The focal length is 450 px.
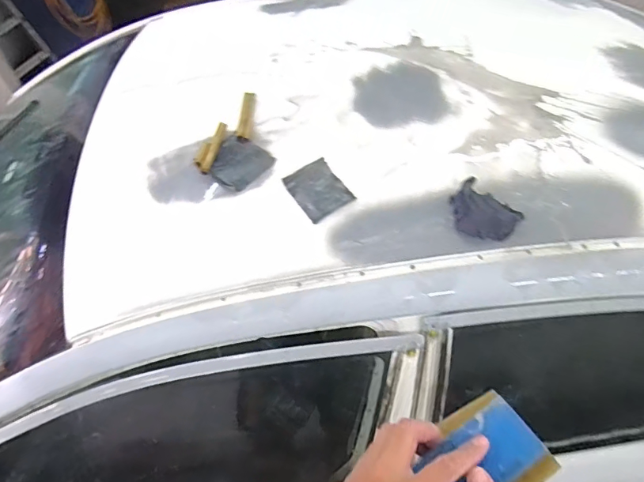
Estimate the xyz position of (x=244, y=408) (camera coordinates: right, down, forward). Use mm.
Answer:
(-176, 381, 1023)

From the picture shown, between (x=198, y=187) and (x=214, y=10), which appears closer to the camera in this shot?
(x=198, y=187)

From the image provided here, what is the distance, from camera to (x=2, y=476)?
3.059 feet

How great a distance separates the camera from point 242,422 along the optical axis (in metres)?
1.021

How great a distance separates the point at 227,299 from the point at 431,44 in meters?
0.736

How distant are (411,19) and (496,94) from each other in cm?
32.3

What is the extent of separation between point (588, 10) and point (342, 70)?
2.362 feet

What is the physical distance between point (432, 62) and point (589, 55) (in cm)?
36.2

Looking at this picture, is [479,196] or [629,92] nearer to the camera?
[479,196]

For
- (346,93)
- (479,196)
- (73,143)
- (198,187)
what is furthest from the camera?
(73,143)

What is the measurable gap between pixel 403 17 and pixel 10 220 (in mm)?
1020

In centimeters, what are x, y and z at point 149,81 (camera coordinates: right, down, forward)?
(-43.3, -39.9, 112.4)

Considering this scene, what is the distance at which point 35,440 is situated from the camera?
0.774 m

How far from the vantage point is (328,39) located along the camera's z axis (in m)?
1.061

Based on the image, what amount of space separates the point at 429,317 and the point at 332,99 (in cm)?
49.2

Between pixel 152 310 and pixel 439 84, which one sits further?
pixel 439 84

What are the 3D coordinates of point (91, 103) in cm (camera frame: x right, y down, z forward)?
(-57.3, -34.1, 111.5)

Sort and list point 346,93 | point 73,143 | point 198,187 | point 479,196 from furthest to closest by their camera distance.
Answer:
point 73,143, point 346,93, point 198,187, point 479,196

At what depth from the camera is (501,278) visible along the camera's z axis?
721 millimetres

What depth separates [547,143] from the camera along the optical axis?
0.839m

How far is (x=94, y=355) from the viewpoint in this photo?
2.430ft

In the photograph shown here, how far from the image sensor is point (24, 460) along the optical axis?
0.947 m

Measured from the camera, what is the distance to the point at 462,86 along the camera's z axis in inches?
36.22
